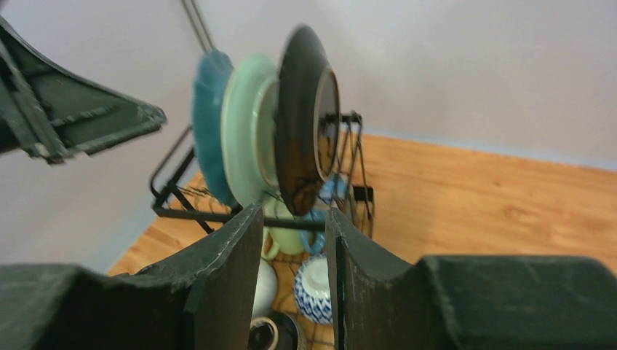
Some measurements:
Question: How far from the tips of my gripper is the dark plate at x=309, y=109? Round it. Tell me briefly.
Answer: Around 7 inches, I'd say.

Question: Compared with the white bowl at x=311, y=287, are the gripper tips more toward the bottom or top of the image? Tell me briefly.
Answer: The gripper tips are nearer the top of the image than the white bowl at x=311, y=287.

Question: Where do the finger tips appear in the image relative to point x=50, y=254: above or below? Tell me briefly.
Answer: In the image, the finger tips are above point x=50, y=254.

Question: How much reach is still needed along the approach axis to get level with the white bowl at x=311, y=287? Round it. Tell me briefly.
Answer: Approx. 4 inches.

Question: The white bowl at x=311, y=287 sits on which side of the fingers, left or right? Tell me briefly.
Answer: Right, no doubt.

